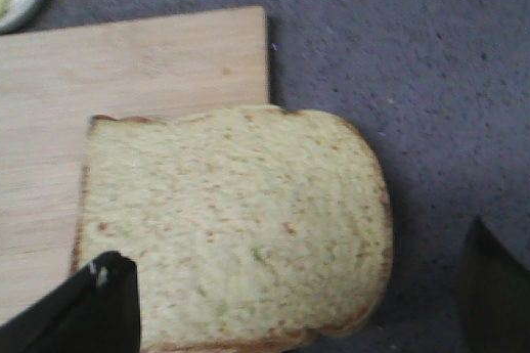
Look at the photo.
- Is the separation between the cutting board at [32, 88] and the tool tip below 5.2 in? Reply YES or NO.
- NO.
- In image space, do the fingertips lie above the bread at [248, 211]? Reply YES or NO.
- NO.
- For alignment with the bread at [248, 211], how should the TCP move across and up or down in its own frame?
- Left by 2.0 cm; down by 3.9 cm.
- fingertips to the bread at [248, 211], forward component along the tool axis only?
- 10.8 cm.
